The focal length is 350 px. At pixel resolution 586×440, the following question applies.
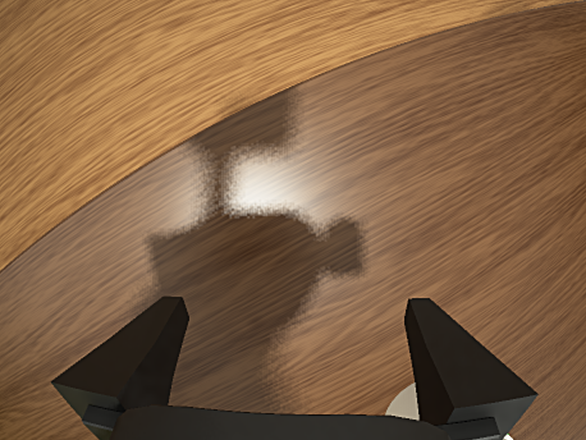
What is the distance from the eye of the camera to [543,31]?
22.0 cm

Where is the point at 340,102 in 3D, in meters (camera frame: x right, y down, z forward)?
(0.029, -0.074, 0.209)

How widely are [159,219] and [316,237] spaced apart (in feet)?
0.324

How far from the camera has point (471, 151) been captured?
0.224 meters

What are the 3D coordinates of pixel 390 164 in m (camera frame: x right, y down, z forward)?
(0.063, -0.037, 0.218)

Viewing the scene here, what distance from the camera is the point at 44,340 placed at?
202 mm

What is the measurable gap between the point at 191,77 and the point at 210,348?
85.3cm

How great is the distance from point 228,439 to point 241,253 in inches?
6.58

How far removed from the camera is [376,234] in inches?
8.78

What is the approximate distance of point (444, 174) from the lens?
8.82 inches

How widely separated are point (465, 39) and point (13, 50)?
1258 millimetres

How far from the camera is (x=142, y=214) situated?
20.3 cm

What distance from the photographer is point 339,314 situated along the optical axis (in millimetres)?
227

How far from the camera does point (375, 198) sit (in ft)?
0.721

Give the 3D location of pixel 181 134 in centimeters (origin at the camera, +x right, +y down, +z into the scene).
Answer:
(-30.7, -23.3, 90.4)

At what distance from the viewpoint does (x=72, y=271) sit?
0.200 metres

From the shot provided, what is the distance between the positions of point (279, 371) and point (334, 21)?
38.66 inches
